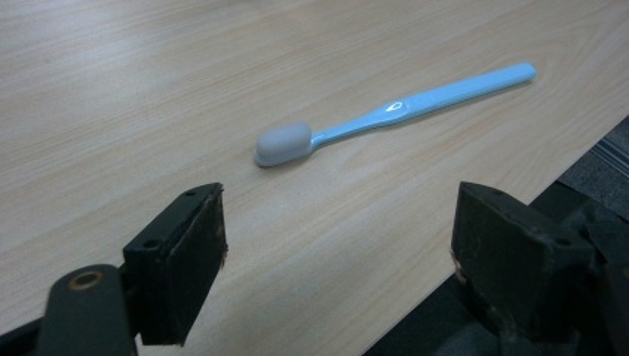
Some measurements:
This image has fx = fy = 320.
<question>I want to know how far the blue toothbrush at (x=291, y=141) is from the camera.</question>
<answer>15.2 centimeters.</answer>
